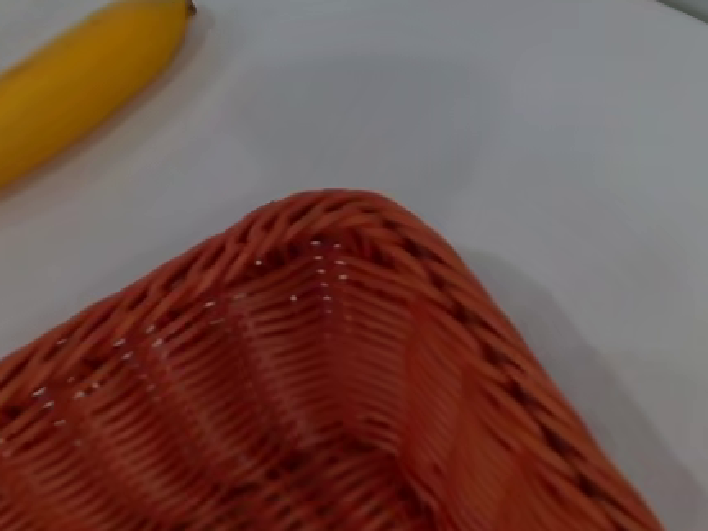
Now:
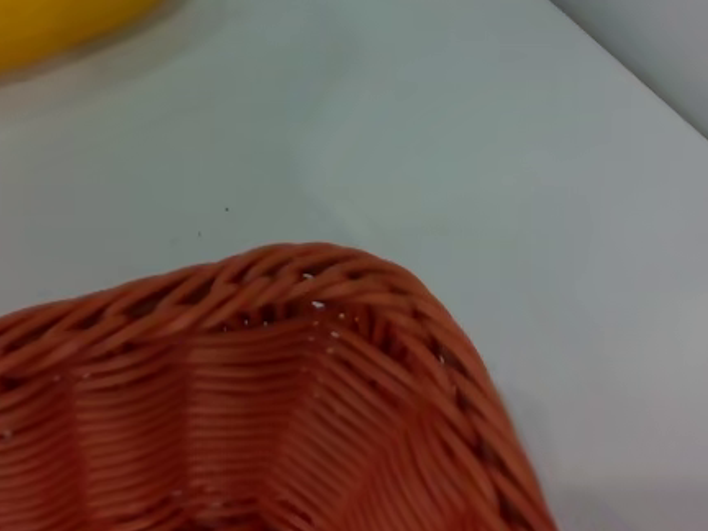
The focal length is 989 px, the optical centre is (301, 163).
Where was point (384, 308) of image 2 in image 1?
[361, 227]
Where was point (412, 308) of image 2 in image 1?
[383, 221]
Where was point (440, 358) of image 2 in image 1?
[416, 254]
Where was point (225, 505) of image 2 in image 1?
[317, 432]
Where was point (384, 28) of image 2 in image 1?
[372, 11]
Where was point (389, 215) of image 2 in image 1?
[411, 165]
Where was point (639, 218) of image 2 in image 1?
[636, 101]
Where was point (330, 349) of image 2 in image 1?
[342, 276]
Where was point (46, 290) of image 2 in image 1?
hidden
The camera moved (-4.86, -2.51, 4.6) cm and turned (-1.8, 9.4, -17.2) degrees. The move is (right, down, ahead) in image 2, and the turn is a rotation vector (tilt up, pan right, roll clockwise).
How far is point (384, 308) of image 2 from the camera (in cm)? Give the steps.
In image 1: (361, 227)
Lens distortion: small
Without the rotation = (361, 227) rotated by (1.8, -9.4, 17.2) degrees = (184, 187)
Parallax in x = 184 - 384 = -200 px
Pixels from centre = 184 - 301 = -117 px
Depth = (focal length × move right - pixels from centre × move ahead) / parallax = (989 × (-4.86) - (-117) × 4.6) / (-200) = (-4806.54 - (-538.2)) / (-200) = -4268.34 / (-200) = 21.3 cm
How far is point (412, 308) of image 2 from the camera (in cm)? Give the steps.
In image 1: (383, 221)
Lens distortion: small
Without the rotation = (383, 221) rotated by (1.8, -9.4, 17.2) degrees = (207, 188)
Parallax in x = 207 - 412 = -205 px
Pixels from centre = 207 - 301 = -94 px
Depth = (focal length × move right - pixels from centre × move ahead) / parallax = (989 × (-4.86) - (-94) × 4.6) / (-205) = (-4806.54 - (-432.4)) / (-205) = -4374.14 / (-205) = 21.3 cm
